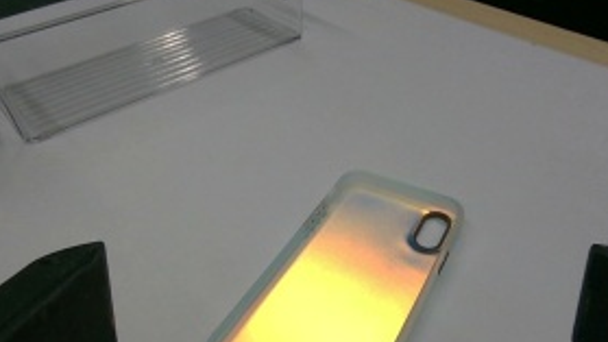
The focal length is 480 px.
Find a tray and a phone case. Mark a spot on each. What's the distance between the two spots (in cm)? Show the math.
Tray: at (62, 27), depth ~ 30.2 cm
Phone case: at (308, 338), depth ~ 21.6 cm
Difference across the image ~ 23.8 cm
Depth difference = 30.2 - 21.6 = 8.6 cm
Distance = sqrt(difference across the image**2 + depth difference**2) = sqrt(23.8**2 + 8.6**2) = 25.3 cm
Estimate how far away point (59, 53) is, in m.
0.423
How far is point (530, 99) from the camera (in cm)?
35.1
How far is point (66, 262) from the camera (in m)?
0.075
